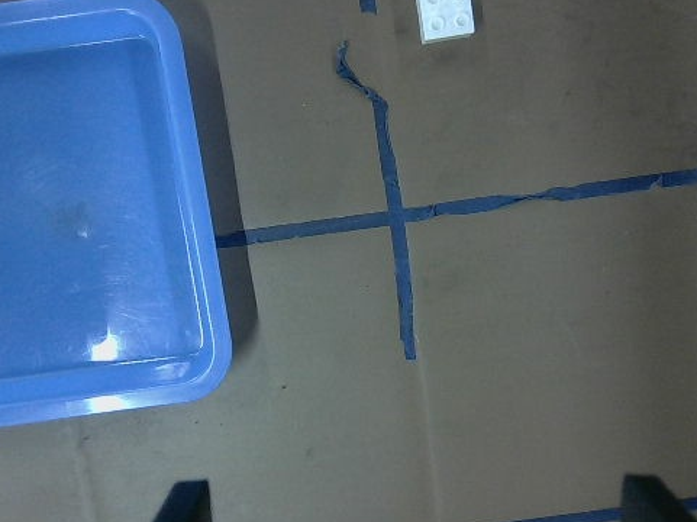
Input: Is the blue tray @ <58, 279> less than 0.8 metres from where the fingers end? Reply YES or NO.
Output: YES
